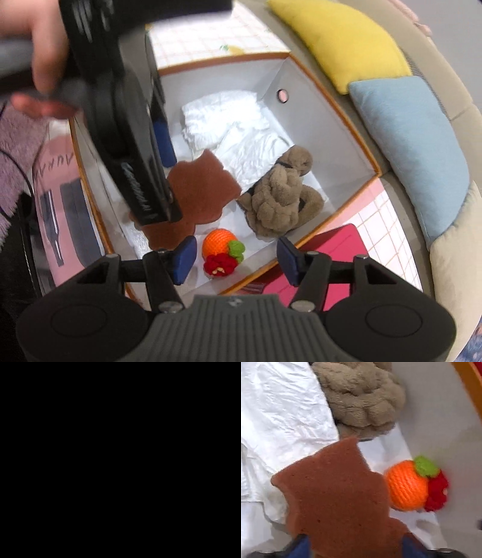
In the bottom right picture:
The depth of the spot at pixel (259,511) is 20.3 cm.
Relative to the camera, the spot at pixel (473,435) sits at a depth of 18.2 cm.
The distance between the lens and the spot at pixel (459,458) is 20.2 cm.
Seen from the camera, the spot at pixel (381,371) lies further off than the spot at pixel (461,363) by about 4.2 cm.
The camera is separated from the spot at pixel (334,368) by 19.7 cm.
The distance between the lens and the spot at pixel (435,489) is 21.5 cm.
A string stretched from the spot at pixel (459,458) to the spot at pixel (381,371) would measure 9.4 cm.
